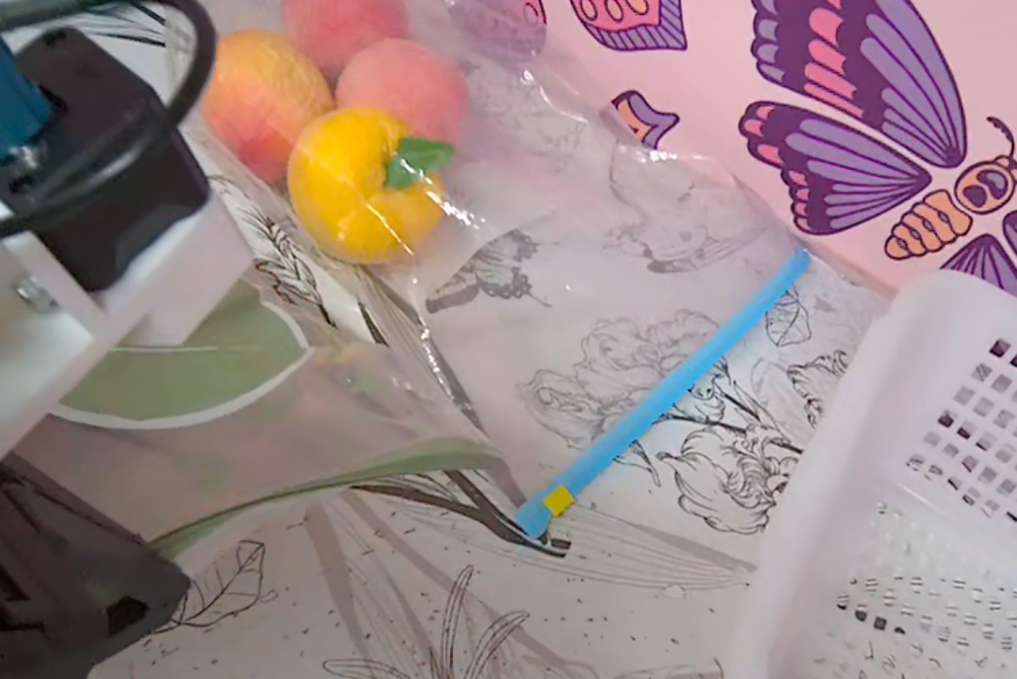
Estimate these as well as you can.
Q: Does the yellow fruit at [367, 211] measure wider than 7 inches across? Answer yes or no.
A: no
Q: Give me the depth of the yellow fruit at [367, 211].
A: It's 43.4 centimetres away.
